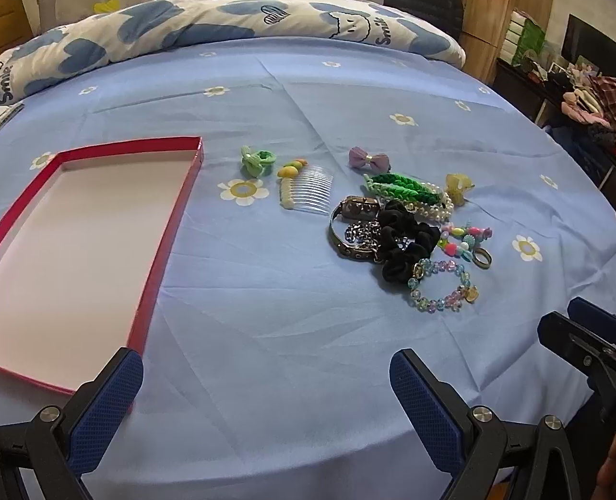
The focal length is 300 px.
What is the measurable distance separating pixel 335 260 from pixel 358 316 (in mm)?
53

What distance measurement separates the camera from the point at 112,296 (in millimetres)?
185

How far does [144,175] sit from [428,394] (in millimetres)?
328

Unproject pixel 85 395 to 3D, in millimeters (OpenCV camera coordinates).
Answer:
(-65, 44, 62)

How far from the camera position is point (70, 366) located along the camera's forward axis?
140 mm

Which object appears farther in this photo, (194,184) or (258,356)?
(194,184)

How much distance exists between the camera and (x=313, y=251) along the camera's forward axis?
9.49 inches

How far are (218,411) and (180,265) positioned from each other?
0.384 feet

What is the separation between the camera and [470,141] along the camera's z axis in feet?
1.541

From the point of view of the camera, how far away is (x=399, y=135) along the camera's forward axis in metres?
0.419

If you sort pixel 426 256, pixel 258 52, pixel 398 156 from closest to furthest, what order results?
1. pixel 426 256
2. pixel 398 156
3. pixel 258 52

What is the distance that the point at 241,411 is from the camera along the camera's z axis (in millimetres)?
148

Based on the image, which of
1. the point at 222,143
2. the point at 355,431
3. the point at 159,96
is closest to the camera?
the point at 355,431

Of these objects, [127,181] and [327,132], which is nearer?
[127,181]

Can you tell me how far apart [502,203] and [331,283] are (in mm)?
297

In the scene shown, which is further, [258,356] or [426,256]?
[426,256]

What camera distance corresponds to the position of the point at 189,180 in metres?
0.262

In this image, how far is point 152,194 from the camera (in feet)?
0.874

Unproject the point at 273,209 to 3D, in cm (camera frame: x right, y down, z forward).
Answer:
(-3.2, -3.8, 27.0)

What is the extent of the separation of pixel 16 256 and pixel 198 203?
0.207 m

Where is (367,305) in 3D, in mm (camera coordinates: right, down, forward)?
(44, 39, 211)

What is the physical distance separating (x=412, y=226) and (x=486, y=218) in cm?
14.1

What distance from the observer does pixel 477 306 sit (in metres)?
0.221
